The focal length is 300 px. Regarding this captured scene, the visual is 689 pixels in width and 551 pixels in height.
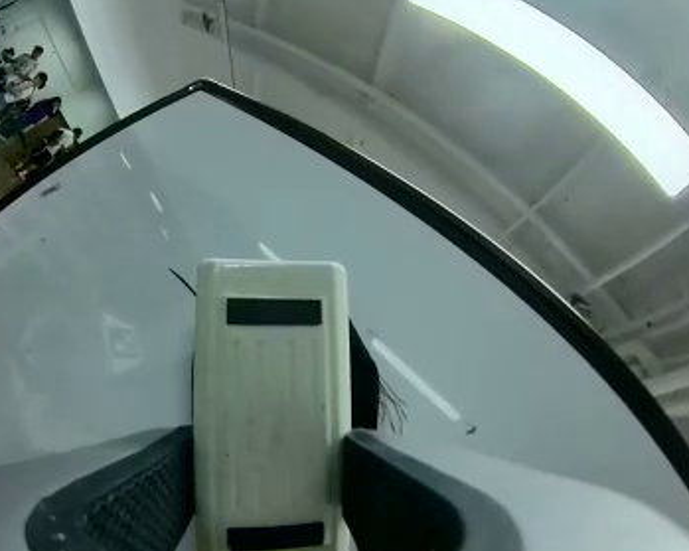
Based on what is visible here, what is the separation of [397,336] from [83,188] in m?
0.285

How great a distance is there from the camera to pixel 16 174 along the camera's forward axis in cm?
282.1

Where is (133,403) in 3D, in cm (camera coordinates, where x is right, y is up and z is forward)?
(-10.8, -6.9, 12.3)

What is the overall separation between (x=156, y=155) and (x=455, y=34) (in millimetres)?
2143

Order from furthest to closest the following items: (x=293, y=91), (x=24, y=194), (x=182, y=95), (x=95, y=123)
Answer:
(x=95, y=123) → (x=293, y=91) → (x=182, y=95) → (x=24, y=194)

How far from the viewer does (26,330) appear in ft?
0.419

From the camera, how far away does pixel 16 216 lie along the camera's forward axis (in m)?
0.175

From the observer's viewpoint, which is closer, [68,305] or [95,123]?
[68,305]

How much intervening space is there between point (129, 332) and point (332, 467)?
5.34 inches

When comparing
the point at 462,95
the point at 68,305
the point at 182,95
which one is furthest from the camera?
the point at 462,95

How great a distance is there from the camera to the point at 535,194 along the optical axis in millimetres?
1880

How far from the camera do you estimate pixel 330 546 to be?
0.276 feet

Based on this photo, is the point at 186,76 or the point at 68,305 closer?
the point at 68,305

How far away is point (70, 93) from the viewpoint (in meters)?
2.795

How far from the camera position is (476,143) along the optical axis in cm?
198.7

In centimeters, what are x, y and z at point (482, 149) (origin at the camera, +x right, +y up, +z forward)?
(96.9, 84.8, 198.1)

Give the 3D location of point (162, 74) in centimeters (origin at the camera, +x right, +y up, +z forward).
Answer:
(-228.8, 280.5, 310.7)

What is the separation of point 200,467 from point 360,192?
0.633 ft

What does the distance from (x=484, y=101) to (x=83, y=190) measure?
2.212 metres

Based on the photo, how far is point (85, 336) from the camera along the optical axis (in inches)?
5.33

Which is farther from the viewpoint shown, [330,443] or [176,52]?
[176,52]

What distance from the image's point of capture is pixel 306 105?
2.811 metres

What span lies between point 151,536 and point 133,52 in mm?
4631
